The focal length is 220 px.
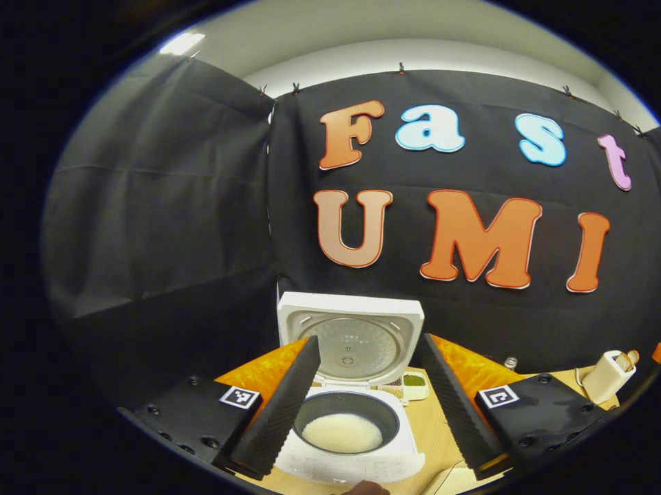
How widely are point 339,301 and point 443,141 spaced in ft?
2.178

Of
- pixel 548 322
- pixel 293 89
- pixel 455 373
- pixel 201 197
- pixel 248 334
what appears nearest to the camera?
pixel 455 373

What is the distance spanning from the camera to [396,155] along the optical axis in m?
0.691

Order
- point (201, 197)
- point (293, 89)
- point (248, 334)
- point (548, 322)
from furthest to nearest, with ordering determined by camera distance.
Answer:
point (293, 89) > point (248, 334) > point (201, 197) > point (548, 322)

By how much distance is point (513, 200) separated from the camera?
0.466 meters

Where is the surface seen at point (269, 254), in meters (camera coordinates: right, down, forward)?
(-0.288, 0.037, 1.009)

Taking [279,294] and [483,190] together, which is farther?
[279,294]

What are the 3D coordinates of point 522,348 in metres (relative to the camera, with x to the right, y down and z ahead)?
(0.606, 0.385, 0.434)

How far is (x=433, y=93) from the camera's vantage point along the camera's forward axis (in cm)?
57.6

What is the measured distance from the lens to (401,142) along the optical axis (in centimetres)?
67.5

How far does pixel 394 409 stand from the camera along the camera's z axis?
12.44 inches

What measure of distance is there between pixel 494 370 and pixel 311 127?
1123 mm

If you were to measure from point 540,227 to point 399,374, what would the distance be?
1.986 feet

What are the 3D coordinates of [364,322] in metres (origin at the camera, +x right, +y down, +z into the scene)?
(0.053, 0.139, 0.338)

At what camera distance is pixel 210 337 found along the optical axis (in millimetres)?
671

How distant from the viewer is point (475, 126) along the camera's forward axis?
508 millimetres

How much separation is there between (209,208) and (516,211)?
1.004 meters

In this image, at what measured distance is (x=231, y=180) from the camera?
802mm

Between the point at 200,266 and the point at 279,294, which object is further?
the point at 279,294

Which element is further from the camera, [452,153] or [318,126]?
[318,126]

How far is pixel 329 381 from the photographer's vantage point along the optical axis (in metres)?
0.410

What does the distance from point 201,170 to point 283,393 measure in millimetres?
838

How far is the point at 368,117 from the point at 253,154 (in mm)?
558
